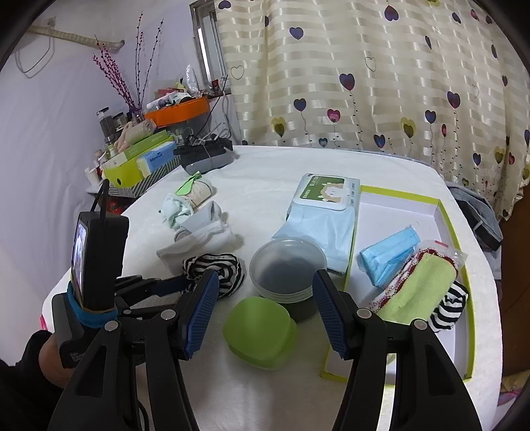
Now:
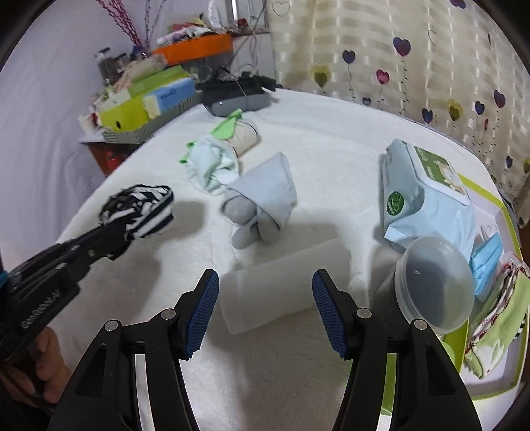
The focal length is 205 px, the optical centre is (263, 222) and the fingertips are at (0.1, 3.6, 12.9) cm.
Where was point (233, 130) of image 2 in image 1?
[191, 188]
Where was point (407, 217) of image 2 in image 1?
[281, 229]
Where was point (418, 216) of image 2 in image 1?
[286, 227]
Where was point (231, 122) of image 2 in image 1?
[190, 182]
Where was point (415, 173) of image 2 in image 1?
[294, 198]
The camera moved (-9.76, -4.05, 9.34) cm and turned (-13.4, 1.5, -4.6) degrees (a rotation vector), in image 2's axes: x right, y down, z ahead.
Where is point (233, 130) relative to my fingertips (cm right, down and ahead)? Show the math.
Same point in image 1: (191, 188)
Lens distortion: too large to triangulate
Estimated depth: about 23.8 cm
Right of the camera: about -3.8 cm
Down from the camera: about -11.6 cm
From the fingertips = (right, down, depth) - fingertips = (-3.8, -11.6, 23.8) - (0.1, 3.6, 12.9) = (-3.9, -15.2, 10.9) cm
Between the fingers? no
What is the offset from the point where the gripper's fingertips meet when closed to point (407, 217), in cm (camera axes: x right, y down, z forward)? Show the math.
Same point in image 1: (281, 229)
Lens distortion: too large to triangulate
Estimated depth: about 13.1 cm
Right of the camera: about 11.3 cm
Down from the camera: about -0.3 cm
From the fingertips = (right, down, depth) - fingertips = (11.3, -0.3, 13.1) - (0.1, 3.6, 12.9) = (11.2, -3.9, 0.2) cm
Between the fingers? no
